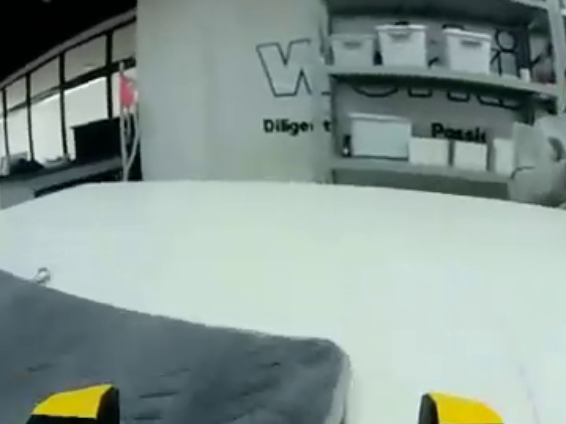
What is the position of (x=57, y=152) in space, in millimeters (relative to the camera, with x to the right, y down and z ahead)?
(-3259, -961, 4023)

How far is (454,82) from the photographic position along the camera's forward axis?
1.936 meters

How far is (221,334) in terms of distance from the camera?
0.205 meters

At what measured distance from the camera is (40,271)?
1.129 feet

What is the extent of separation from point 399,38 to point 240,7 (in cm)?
146.0

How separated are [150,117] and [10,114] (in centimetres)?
404.9

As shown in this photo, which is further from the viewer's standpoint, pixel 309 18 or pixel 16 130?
pixel 16 130

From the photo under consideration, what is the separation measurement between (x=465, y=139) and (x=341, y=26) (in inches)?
48.28

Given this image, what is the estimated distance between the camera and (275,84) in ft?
8.179

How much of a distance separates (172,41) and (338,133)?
5.305ft

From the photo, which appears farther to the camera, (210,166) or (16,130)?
(16,130)

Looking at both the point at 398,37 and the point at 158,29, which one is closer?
the point at 398,37

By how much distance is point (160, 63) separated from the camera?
257.7cm

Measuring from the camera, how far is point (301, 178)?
2621 mm

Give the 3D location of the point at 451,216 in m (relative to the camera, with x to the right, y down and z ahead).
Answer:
(0.322, 0.003, 0.580)

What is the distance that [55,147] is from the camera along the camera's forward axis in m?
4.007

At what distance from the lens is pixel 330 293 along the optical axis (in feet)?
1.015

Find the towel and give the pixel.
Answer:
[331,418]
